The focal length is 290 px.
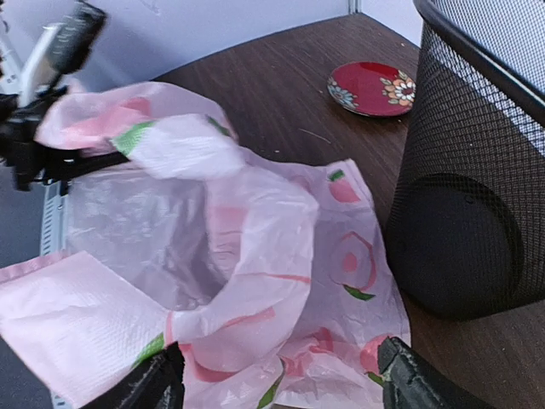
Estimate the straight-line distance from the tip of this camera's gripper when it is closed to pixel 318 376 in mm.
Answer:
189

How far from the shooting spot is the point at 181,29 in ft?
1.889

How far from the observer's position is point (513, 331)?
234 millimetres

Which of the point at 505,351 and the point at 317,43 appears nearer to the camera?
the point at 505,351

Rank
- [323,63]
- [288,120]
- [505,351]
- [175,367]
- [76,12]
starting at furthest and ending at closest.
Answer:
[323,63] → [288,120] → [505,351] → [76,12] → [175,367]

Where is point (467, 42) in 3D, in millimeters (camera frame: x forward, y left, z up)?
(77, -69, 58)

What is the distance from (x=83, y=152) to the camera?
0.625ft

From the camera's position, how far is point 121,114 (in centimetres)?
13.9

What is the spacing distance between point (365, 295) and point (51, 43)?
0.364 metres

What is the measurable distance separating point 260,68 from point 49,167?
0.454 m

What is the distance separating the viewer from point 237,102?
48.5 cm

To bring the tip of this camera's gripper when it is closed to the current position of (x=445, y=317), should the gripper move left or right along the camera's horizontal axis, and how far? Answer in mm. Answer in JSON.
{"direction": "right", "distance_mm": 181}

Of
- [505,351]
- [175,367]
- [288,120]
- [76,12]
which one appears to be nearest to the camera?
[175,367]

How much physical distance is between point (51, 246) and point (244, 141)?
372 mm

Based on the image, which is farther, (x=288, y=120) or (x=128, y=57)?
(x=128, y=57)

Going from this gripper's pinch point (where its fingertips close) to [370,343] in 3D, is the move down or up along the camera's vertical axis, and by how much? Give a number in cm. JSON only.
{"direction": "down", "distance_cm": 8.6}

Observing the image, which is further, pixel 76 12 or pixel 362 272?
pixel 362 272

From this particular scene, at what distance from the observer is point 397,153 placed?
0.383m

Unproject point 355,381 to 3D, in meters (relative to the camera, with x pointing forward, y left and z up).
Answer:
(0.234, -0.076, -0.172)

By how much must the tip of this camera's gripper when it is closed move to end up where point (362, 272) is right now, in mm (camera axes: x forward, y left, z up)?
(208, -92, -22)

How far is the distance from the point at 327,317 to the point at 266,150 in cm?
24.7

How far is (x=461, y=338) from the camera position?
247mm

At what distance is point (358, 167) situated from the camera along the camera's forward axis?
1.247ft

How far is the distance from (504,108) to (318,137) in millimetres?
341

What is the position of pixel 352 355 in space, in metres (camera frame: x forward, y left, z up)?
(0.249, -0.074, -0.150)

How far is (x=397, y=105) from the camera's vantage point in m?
0.423

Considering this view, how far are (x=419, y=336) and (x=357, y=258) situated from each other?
0.369 ft
